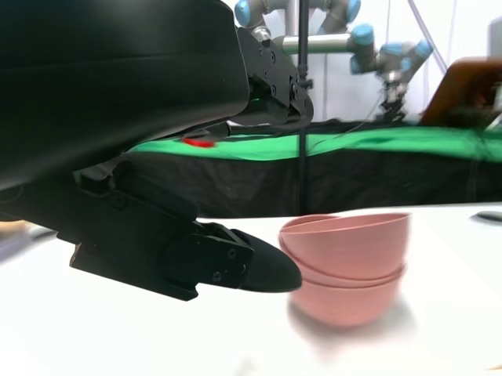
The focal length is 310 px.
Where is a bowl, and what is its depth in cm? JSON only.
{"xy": [340, 307], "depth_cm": 24.2}
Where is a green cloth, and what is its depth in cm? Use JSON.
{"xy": [469, 144], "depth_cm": 78.8}
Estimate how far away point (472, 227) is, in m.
0.48
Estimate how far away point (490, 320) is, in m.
0.27
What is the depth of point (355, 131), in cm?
104.7
